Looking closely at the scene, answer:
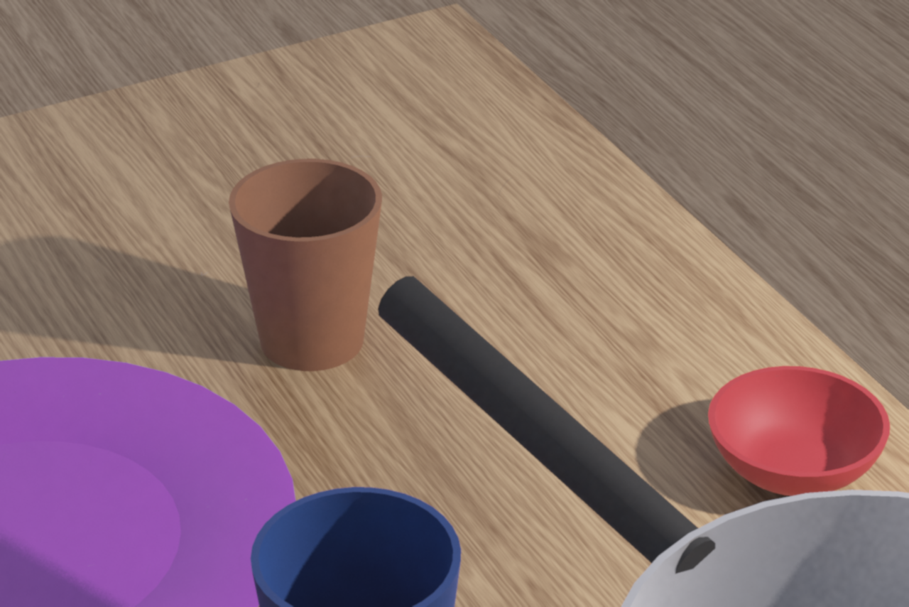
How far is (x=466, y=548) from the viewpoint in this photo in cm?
106.0

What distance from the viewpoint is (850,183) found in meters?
2.556

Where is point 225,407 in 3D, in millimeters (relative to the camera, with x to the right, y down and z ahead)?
(-106, 48, 1120)

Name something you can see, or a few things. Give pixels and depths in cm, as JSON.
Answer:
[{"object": "bowl", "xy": [798, 428], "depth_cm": 112.0}]

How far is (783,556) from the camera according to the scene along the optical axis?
0.920 m

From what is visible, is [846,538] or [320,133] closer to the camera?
[846,538]

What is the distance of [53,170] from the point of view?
4.323 feet

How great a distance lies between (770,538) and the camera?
35.93 inches

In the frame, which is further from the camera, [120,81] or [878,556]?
[120,81]

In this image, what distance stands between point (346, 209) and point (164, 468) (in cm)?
16.3

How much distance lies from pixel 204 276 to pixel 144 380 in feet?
0.357

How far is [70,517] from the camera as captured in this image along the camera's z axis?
107.1cm

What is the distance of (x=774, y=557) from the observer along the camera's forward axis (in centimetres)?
91.9

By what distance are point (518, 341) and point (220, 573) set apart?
226 mm

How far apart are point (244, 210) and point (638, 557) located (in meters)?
0.259

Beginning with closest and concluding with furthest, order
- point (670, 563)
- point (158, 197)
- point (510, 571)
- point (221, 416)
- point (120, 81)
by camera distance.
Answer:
point (670, 563), point (510, 571), point (221, 416), point (158, 197), point (120, 81)

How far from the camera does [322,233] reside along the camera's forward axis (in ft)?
3.884

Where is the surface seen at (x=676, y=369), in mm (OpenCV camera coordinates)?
(107, 32, 1167)
